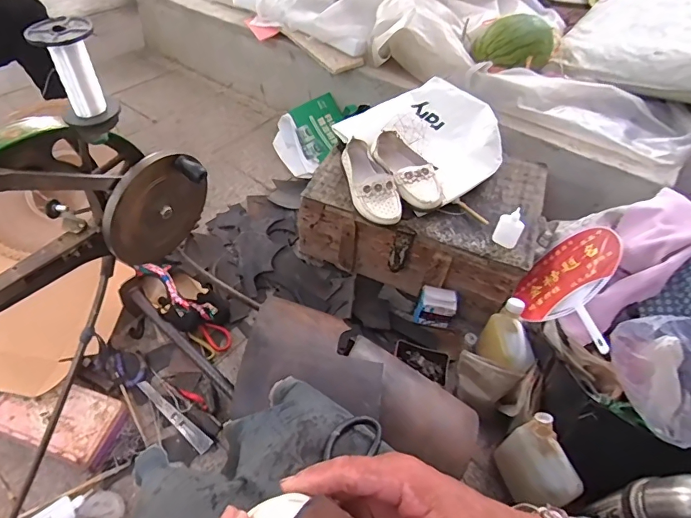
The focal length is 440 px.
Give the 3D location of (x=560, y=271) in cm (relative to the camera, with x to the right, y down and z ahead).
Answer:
(37.8, 2.0, 82.6)

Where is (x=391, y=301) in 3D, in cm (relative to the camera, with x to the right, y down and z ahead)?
(10.0, 9.6, 103.0)

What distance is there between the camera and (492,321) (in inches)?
34.64

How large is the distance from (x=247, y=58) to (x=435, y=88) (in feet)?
2.552

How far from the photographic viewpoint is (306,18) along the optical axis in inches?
48.92

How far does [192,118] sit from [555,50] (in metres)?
1.119

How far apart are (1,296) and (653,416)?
0.837 metres

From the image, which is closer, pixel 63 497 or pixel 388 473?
pixel 388 473

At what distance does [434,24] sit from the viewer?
104.6 cm

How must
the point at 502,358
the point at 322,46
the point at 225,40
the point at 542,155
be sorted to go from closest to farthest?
the point at 502,358 → the point at 542,155 → the point at 322,46 → the point at 225,40

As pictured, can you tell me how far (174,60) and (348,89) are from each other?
84.3 centimetres

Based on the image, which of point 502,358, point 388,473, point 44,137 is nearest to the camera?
point 388,473

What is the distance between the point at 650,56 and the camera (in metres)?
0.925

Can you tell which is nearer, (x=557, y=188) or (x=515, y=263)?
(x=515, y=263)

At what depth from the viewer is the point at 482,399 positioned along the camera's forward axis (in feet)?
2.749

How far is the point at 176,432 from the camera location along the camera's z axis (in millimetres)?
809

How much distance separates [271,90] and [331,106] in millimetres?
303

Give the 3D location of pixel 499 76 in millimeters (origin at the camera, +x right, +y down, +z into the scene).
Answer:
(350, -425, 1036)

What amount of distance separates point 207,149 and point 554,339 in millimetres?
1114

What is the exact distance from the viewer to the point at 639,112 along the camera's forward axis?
93.8cm

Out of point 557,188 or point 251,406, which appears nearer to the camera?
point 251,406

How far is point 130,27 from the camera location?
2.038 metres

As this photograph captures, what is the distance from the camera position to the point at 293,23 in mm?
1271
